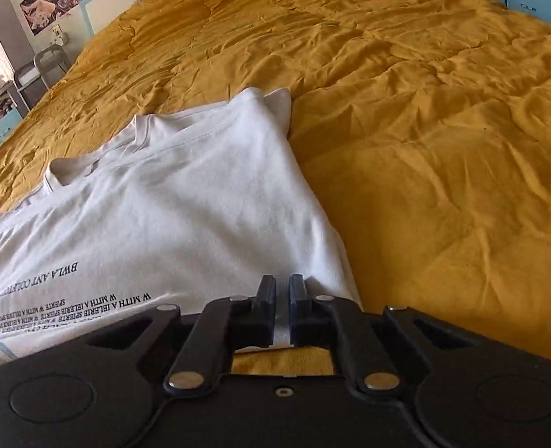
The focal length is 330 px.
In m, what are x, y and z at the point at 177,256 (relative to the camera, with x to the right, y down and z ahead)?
(-0.051, 0.017, 0.165)

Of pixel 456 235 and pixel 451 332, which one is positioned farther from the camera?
pixel 456 235

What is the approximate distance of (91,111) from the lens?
2.142 ft

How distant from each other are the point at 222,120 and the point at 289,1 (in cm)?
102.8

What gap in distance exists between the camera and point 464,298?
11.3cm

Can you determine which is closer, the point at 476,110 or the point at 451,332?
the point at 451,332

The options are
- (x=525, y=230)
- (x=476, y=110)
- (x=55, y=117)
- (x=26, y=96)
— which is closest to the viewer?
(x=525, y=230)

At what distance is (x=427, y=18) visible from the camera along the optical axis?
0.42 m

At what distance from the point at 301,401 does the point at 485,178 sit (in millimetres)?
157

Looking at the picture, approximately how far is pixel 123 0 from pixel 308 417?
80.99 inches

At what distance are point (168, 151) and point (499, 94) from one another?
0.29 m

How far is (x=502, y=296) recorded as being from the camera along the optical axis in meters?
0.10

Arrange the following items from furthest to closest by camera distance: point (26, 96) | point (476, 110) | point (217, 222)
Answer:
1. point (26, 96)
2. point (476, 110)
3. point (217, 222)

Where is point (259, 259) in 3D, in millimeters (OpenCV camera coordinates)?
(-7, 17, 152)

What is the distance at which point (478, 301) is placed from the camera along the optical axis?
0.11 metres

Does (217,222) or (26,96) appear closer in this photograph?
(217,222)

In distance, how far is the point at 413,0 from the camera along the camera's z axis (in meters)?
0.58

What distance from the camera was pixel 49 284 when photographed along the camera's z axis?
0.19m

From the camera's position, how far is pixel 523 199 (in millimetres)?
136

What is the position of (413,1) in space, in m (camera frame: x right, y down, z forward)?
(0.313, -0.502, 0.578)

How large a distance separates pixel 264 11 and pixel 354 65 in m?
0.86

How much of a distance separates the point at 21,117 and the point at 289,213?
6.727ft

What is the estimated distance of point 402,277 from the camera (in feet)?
0.44
